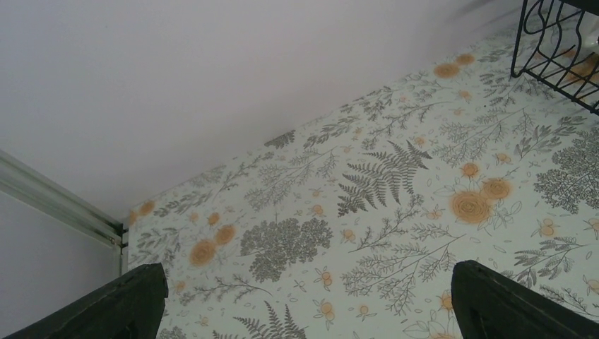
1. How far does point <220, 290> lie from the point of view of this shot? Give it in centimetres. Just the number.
40.0
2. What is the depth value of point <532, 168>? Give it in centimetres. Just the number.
38.0
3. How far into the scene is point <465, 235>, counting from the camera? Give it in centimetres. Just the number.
35.4
